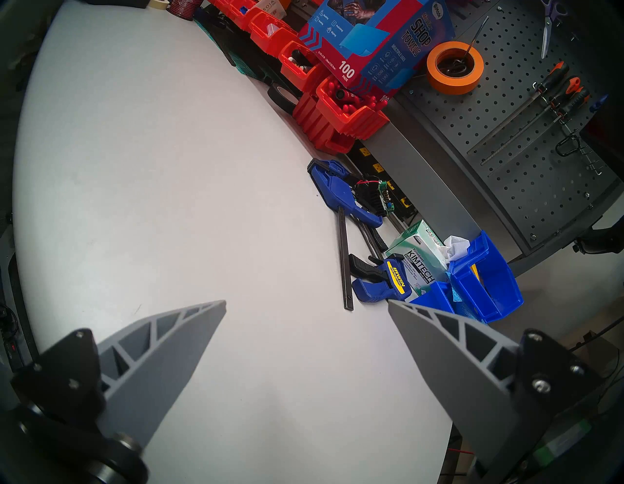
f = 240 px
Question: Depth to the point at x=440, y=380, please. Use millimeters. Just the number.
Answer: 71

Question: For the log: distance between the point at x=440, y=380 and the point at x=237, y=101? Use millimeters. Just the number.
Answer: 528

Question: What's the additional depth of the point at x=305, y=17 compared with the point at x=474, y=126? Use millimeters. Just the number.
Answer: 153

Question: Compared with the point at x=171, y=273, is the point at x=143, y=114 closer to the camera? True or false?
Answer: False.

